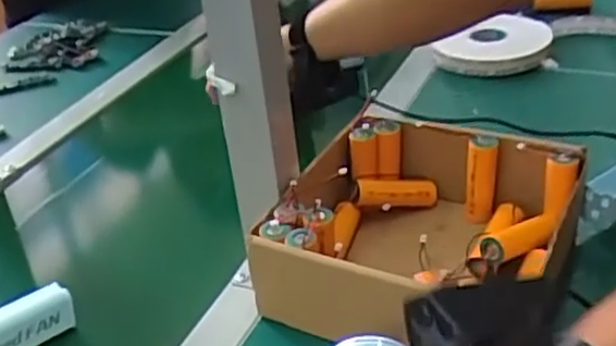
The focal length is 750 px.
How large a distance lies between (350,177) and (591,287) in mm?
196

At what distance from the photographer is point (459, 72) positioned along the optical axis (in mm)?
884

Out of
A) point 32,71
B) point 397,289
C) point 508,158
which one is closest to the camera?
point 397,289

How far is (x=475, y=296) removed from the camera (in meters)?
0.335

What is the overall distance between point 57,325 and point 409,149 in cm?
30.9

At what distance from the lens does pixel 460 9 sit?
0.609m

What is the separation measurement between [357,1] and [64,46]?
0.551 metres

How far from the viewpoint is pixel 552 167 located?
1.876 feet

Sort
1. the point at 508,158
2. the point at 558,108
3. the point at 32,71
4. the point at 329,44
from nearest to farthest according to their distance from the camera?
the point at 508,158 → the point at 329,44 → the point at 558,108 → the point at 32,71

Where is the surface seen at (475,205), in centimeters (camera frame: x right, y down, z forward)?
(13.5, 2.6, 62.0)

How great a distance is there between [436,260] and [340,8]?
245mm

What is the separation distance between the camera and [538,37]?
0.986 m

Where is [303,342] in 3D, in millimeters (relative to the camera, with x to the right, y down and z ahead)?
(-4, 118, 525)

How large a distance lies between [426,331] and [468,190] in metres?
0.308

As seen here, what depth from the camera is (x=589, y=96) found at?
858 millimetres

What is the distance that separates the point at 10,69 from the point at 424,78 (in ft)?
1.843

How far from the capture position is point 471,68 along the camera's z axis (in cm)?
86.9

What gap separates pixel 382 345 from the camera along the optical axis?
0.427 metres

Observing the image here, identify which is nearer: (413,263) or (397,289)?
(397,289)

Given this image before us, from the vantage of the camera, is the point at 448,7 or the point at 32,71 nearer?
the point at 448,7

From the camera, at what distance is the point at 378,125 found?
2.045ft

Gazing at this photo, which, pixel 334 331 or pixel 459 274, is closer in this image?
pixel 334 331

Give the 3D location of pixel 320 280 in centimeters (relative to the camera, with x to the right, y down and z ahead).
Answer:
(0.8, 6.9, 48.8)
